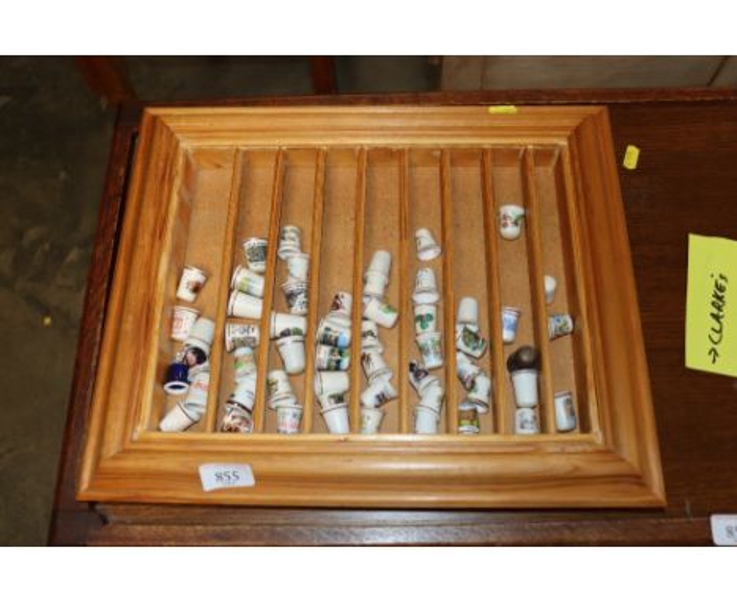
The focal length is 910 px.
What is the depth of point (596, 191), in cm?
71.4
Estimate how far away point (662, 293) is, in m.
0.718
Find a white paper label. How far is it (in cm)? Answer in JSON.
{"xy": [225, 476], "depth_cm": 63.4}
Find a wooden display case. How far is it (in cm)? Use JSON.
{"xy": [339, 235], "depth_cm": 76.5}
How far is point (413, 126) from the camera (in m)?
0.745
